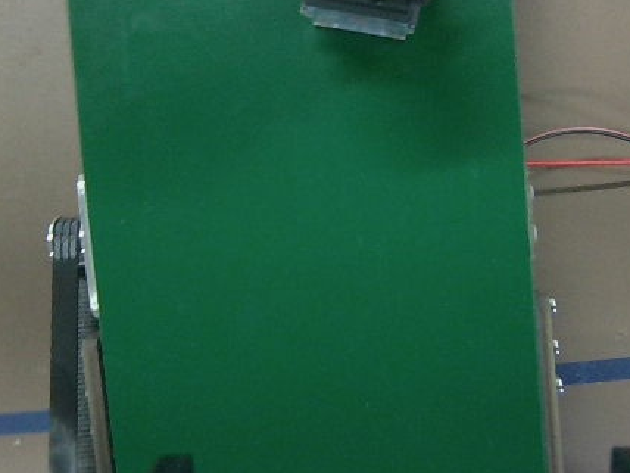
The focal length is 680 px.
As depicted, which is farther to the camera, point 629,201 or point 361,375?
point 629,201

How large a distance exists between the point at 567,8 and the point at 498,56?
9.3 cm

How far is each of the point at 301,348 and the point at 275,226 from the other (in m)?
0.043

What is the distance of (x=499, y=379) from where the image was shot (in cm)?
23.1

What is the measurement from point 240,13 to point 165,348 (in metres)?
0.116

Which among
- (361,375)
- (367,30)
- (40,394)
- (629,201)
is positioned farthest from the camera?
(40,394)

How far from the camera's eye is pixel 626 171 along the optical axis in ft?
0.959

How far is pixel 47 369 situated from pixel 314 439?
0.470 ft

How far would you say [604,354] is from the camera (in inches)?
11.77

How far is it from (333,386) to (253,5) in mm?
132

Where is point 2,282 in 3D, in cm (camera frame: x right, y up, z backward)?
(-14.0, -2.0, -31.3)

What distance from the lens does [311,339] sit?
0.768 feet

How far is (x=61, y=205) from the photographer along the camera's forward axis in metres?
0.309

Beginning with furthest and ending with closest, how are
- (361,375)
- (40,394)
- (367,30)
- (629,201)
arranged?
(40,394) > (629,201) > (361,375) > (367,30)

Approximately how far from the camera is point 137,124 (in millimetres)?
230

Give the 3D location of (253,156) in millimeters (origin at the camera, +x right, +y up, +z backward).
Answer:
(-20, 27, -230)

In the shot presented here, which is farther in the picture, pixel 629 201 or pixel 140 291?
pixel 629 201

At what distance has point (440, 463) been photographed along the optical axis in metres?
0.235

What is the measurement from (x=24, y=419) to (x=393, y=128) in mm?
217

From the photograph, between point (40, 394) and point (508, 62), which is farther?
point (40, 394)

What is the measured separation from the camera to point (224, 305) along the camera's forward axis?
0.235m

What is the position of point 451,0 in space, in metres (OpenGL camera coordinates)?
(0.045, 0.078, -0.221)

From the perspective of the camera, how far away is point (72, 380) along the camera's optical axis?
251 millimetres
